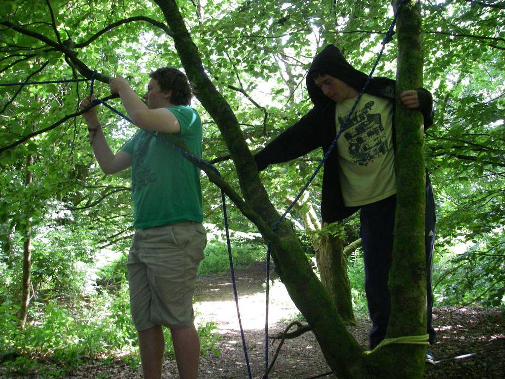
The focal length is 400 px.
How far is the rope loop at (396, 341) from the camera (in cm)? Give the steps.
Edge pixels: (369, 349), (429, 343)
Physical size: about 22.5 cm
Size in pixels = sqrt((429 - 369)^2 + (349 - 343)^2) = 60 px
Distance = focal length * physical size / size in pixels = 400 * 22.5 / 60 = 150.0 cm
